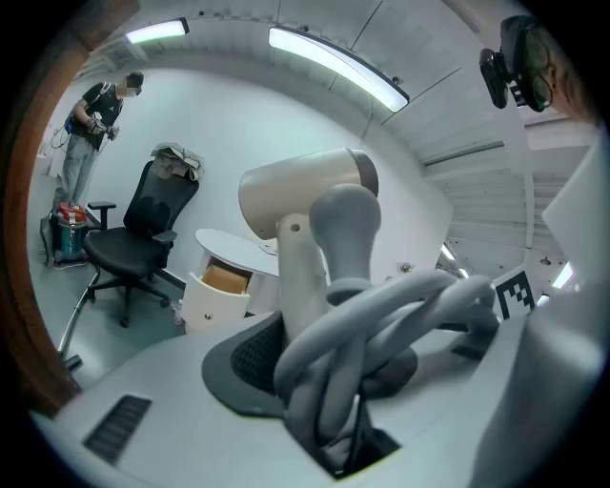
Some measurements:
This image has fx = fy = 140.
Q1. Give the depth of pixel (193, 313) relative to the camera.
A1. The z-distance from the camera to pixel (193, 313) is 418 millimeters.

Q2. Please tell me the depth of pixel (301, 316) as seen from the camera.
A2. Looking through the camera, pixel (301, 316) is about 93 millimeters away.

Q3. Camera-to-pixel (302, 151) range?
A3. The camera sees pixel (302, 151) at a depth of 1154 millimeters.

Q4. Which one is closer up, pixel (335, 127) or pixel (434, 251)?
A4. Of the two, pixel (335, 127) and pixel (434, 251), the one nearest the camera is pixel (335, 127).

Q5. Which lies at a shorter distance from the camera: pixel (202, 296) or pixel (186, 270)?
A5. Between pixel (202, 296) and pixel (186, 270), the one closer to the camera is pixel (202, 296).

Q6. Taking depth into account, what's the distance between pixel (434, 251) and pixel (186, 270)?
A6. As the crow flies, pixel (434, 251) to pixel (186, 270) is 2997 millimeters.

